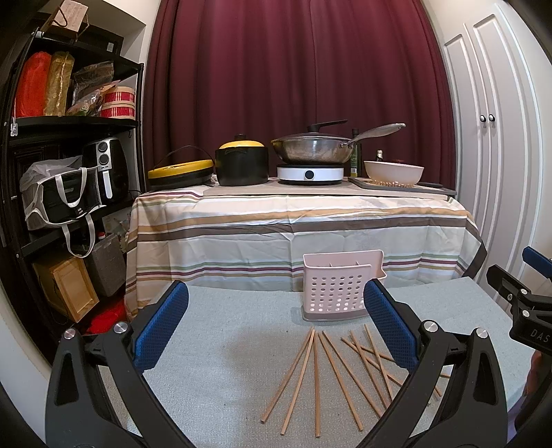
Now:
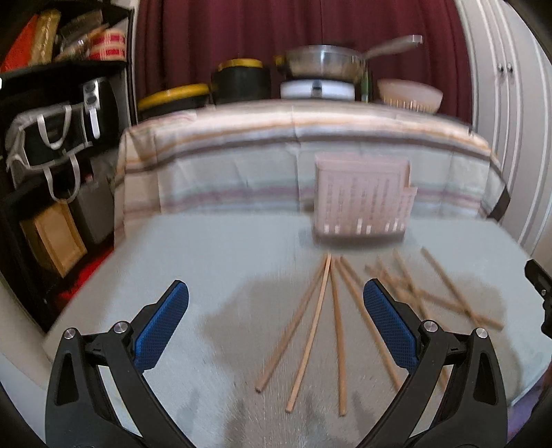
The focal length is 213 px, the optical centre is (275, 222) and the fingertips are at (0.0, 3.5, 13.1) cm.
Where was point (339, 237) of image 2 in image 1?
[322, 314]
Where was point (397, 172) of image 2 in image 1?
[370, 264]
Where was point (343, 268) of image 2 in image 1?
[324, 340]
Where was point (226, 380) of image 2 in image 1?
[241, 416]
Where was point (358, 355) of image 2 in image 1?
[330, 400]
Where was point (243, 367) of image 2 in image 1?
[252, 408]
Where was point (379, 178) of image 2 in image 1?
[354, 271]
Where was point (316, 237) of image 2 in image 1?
[304, 314]
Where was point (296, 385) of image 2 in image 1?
[287, 418]
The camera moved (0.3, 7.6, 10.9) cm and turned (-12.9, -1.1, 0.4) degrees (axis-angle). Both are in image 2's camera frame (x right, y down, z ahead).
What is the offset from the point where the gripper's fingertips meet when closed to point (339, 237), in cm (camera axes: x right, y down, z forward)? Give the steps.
In image 1: (322, 314)
Lens distortion: too large to triangulate
Estimated depth ≈ 35.5 cm
Right of the camera ≈ 10.9 cm
Down from the camera ≈ 2.5 cm
Offset = (right, down, depth) - fingertips = (10.9, 2.5, 35.5) - (0.0, 3.5, 13.1) = (10.9, -1.0, 22.4) cm
Would closing now pinch that exact spot? no
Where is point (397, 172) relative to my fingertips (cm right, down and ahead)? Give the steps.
In image 1: (370, 264)
Lens distortion: too large to triangulate
Estimated depth ≈ 28.5 cm
Right of the camera ≈ 18.9 cm
Down from the camera ≈ -7.8 cm
Offset = (right, down, depth) - fingertips = (18.9, -7.8, 28.5) - (0.0, 3.5, 13.1) = (18.9, -11.3, 15.4) cm
Would closing now pinch that exact spot? no
